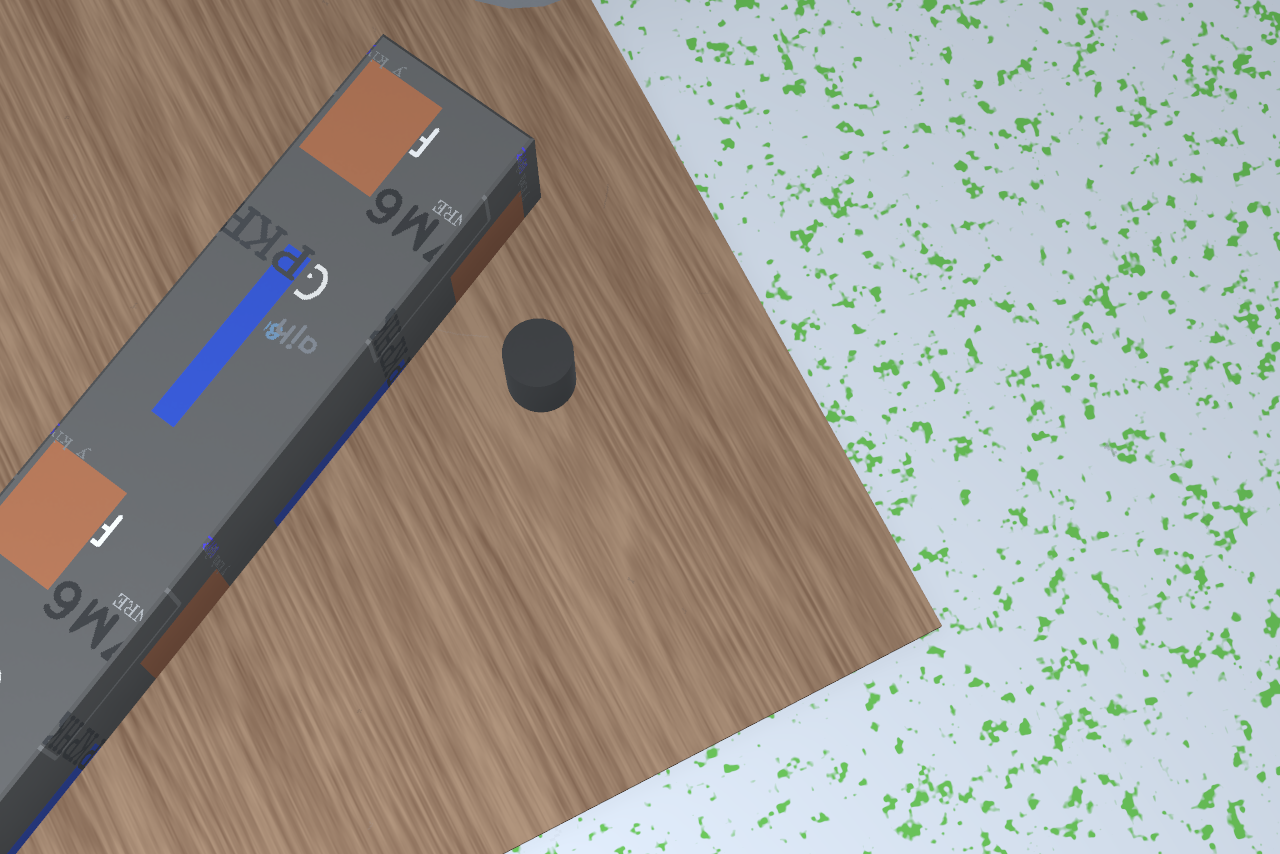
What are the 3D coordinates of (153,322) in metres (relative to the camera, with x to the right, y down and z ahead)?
(-0.109, -0.024, 0.577)

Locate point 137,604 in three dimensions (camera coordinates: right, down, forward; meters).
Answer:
(-0.110, 0.039, 0.559)

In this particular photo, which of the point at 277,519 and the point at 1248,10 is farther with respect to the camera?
the point at 1248,10

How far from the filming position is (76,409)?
0.571m

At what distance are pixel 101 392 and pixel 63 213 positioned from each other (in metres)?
0.072

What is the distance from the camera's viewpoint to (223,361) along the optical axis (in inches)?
22.61

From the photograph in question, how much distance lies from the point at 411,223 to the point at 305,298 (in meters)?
0.030

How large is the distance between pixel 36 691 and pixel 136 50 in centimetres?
17.2

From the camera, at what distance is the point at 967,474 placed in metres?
0.609

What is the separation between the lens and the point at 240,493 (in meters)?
0.566

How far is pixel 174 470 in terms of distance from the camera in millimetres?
567

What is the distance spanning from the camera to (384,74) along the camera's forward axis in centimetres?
59.3

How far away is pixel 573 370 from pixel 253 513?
82 mm

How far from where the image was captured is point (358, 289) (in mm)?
579

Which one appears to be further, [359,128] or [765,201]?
[765,201]

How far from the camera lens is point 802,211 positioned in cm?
62.7

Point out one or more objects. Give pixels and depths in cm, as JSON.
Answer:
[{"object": "cap", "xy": [539, 365], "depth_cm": 59.2}]
